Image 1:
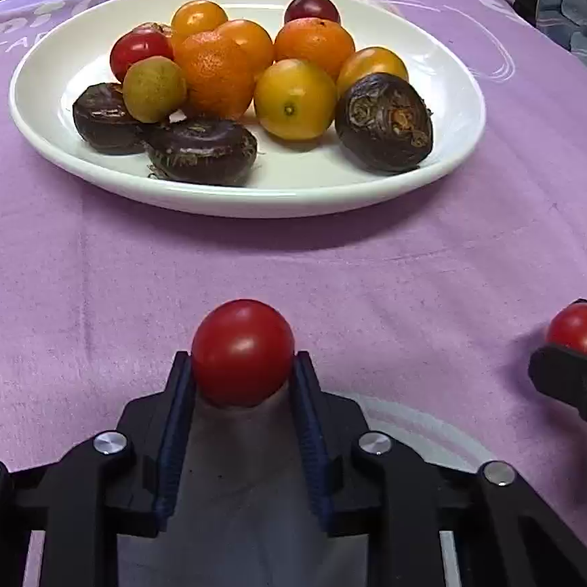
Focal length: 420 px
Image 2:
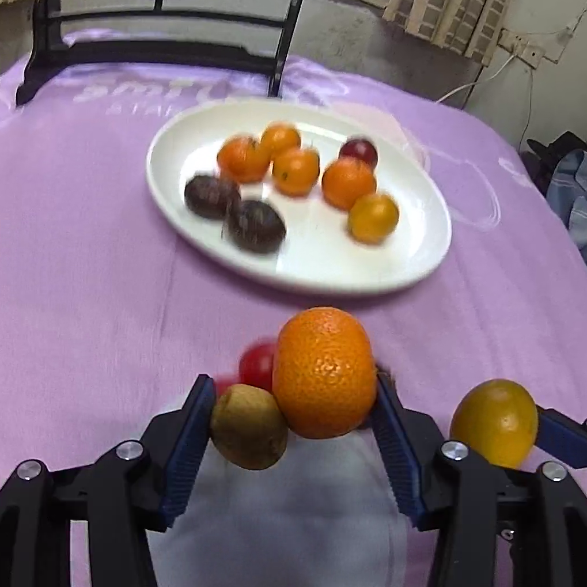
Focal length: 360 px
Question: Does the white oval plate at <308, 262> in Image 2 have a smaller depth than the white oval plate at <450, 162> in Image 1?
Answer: no

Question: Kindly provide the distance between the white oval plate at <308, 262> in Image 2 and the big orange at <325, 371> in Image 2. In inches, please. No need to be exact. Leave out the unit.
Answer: 6

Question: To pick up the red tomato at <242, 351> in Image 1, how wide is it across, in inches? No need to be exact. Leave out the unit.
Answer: 1

